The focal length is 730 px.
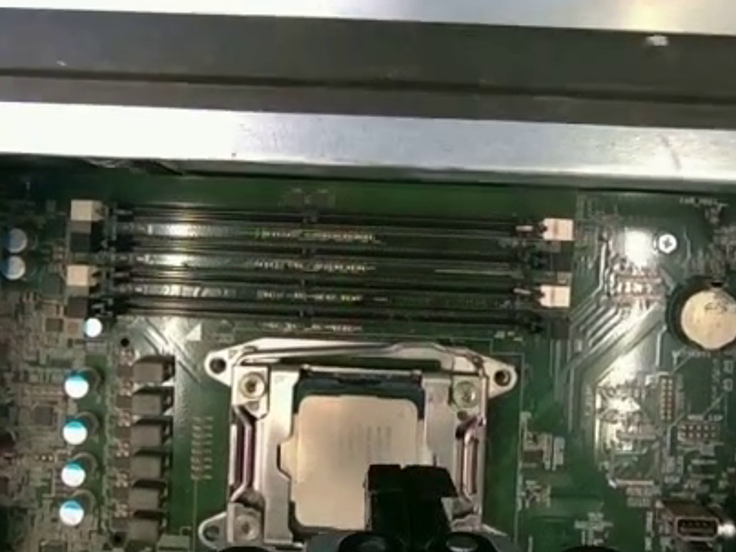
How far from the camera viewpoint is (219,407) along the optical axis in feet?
0.812

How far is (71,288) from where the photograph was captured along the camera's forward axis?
22.9 cm

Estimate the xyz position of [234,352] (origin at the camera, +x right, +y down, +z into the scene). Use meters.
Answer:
(-0.045, 0.025, 0.245)

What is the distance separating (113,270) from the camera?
23.7 centimetres

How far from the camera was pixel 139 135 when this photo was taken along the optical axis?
92 millimetres

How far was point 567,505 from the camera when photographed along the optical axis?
250mm

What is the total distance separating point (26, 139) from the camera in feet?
0.301

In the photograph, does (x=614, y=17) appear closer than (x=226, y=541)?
No

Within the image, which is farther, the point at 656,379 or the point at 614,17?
the point at 614,17

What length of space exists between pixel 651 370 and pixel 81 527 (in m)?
0.201

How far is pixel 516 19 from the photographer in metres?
0.269

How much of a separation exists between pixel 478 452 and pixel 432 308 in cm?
4.9

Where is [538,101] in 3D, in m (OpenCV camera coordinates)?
(0.022, -0.022, 0.091)

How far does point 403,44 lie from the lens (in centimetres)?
8.9

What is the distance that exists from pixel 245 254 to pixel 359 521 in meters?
0.096

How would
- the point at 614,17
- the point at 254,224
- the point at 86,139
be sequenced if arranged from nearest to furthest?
the point at 86,139, the point at 254,224, the point at 614,17

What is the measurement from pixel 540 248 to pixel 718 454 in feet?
0.313

